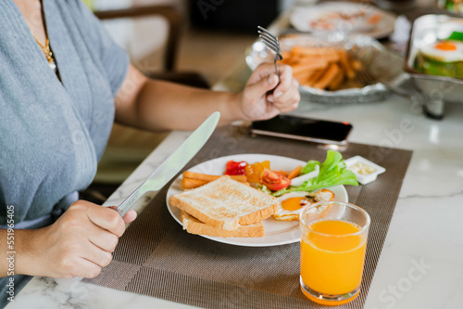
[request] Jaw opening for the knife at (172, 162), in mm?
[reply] Approx. 21 mm
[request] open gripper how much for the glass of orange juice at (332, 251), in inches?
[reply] Approx. 2.8 in
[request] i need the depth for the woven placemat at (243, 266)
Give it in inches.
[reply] Approx. 37.7 in
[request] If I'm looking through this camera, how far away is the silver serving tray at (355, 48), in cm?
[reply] Approx. 155.4 cm
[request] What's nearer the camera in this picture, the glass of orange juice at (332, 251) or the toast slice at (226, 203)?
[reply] The glass of orange juice
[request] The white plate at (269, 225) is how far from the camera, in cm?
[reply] Approx. 100.3 cm
